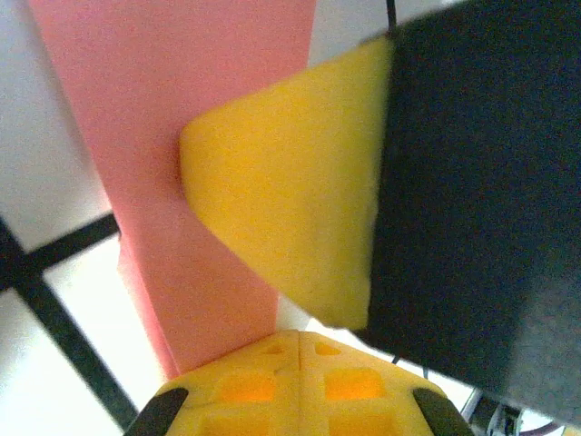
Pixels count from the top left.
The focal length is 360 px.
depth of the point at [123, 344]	63 mm
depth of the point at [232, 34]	64 mm
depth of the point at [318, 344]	82 mm
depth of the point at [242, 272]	76 mm
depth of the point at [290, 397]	62 mm
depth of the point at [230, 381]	70 mm
